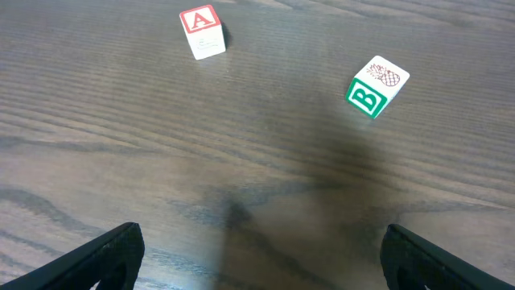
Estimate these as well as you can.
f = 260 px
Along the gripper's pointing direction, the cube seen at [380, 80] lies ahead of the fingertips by 123 mm.
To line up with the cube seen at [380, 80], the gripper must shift right.
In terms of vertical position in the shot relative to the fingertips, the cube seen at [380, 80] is further up.
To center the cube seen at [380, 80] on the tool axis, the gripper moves 89 mm to the right and 31 mm up.
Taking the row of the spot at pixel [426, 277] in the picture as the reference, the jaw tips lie above it.
